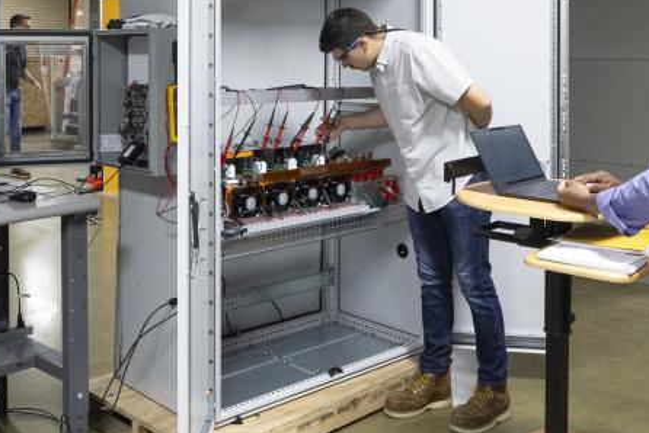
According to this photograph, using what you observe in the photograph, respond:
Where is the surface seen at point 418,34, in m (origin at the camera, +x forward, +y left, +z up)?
(2.88, -0.33, 0.66)

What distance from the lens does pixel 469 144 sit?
2.94 meters

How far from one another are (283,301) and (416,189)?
106 cm

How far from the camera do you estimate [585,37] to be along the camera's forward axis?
4858mm

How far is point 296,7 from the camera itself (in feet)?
11.4

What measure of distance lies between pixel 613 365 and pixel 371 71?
1.73 meters

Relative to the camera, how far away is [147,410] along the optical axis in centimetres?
282

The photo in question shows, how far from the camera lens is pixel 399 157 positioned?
3.54 meters

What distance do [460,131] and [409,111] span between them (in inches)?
7.8

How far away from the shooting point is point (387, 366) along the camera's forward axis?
333 centimetres

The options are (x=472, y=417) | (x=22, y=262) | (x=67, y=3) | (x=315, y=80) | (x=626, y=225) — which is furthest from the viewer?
(x=67, y=3)

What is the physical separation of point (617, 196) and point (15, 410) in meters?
2.40

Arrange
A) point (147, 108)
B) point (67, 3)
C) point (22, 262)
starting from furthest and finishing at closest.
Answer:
point (67, 3) → point (22, 262) → point (147, 108)

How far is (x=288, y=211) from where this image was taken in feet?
10.3

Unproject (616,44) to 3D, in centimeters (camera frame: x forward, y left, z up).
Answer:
(475, -169, 101)

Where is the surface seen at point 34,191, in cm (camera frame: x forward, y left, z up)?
(263, 95, 9)

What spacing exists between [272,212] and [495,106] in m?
1.09

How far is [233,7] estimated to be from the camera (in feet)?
10.7

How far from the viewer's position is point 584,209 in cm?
197

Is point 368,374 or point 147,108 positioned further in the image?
point 368,374

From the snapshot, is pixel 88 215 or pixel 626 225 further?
pixel 88 215

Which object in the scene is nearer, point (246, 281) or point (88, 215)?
point (88, 215)

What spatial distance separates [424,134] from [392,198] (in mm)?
615
